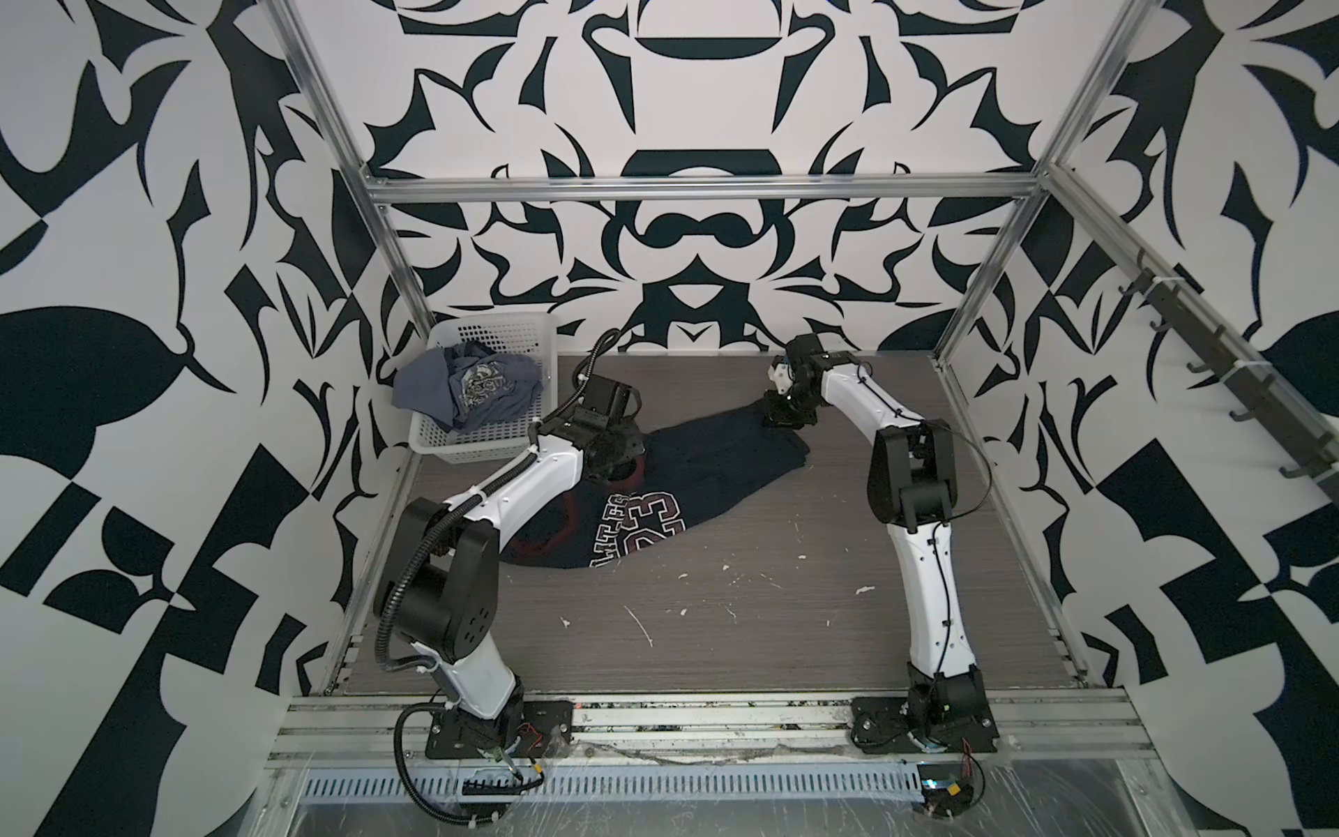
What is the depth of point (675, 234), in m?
1.05
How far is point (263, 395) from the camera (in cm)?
73.9
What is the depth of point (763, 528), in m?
0.96
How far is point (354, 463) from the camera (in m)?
0.94
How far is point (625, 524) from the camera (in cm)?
95.1
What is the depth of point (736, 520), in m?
0.99
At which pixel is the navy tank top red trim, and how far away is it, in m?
(621, 510), 0.922 m
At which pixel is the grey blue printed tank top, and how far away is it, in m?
(471, 386), 1.071 m
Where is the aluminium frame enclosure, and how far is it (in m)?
(383, 188), 0.941 m
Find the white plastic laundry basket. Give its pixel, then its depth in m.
(533, 337), 1.202 m
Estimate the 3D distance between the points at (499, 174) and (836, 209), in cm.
62.8
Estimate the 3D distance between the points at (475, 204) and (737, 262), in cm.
52.5
